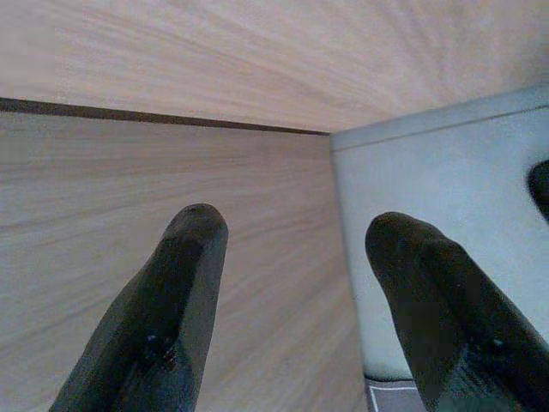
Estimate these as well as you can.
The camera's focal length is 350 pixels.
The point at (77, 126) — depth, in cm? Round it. 27 cm
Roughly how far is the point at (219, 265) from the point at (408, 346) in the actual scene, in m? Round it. 0.05 m
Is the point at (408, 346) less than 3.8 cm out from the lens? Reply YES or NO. NO
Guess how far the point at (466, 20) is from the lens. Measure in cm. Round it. 22 cm
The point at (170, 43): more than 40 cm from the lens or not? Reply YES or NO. NO
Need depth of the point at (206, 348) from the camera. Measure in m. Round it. 0.08 m
